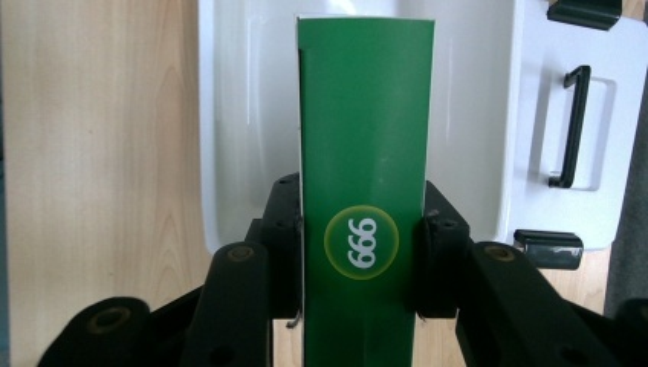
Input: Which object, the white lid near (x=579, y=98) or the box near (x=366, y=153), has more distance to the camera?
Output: The white lid is further.
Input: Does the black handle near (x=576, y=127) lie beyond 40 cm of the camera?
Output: nope
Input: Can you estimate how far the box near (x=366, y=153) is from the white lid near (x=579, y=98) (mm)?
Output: Around 289 mm.
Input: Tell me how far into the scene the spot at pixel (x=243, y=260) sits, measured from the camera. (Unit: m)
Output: 0.070 m.
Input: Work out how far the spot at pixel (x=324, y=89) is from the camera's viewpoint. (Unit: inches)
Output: It's 2.9 in away.
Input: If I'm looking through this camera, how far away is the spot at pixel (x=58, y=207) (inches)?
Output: 10.9 in, roughly.
